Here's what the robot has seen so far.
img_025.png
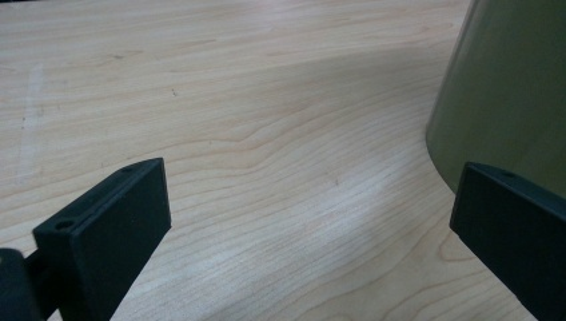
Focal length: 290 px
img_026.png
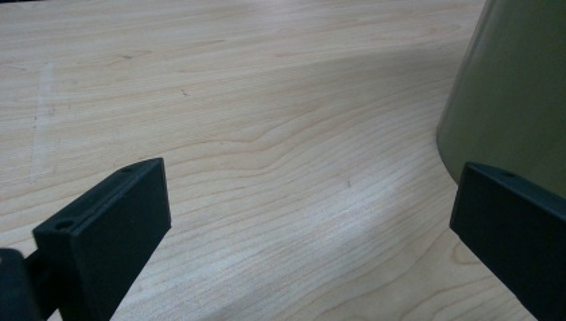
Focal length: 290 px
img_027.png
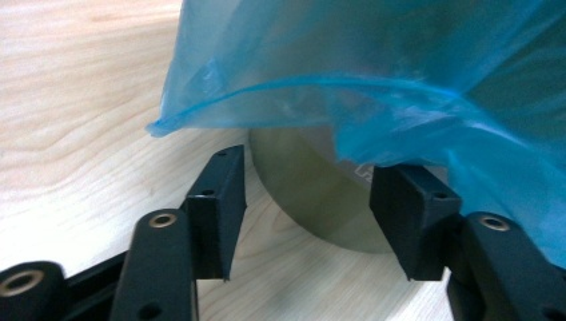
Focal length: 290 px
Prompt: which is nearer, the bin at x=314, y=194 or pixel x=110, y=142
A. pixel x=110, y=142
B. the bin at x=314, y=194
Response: B

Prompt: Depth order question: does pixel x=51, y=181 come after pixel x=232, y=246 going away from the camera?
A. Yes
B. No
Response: A

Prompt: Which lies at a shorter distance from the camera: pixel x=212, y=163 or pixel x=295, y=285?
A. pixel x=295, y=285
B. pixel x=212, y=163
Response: B

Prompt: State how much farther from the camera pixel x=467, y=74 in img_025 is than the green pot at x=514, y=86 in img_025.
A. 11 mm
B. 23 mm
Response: B

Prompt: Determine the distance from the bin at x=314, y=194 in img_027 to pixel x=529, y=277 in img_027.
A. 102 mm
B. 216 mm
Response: A

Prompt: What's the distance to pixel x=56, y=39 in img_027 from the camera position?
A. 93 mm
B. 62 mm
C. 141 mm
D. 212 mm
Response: D

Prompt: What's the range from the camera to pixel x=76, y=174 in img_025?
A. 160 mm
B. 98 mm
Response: A

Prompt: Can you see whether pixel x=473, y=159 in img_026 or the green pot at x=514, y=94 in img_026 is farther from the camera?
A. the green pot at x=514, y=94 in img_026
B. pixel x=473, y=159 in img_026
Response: B

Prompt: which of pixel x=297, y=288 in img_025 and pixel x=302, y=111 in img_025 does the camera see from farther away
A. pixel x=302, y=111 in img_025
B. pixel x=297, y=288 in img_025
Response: A

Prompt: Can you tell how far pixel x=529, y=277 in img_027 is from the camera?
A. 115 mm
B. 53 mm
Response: B

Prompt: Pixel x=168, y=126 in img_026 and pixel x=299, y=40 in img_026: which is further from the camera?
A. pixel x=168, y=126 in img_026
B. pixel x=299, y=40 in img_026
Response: B

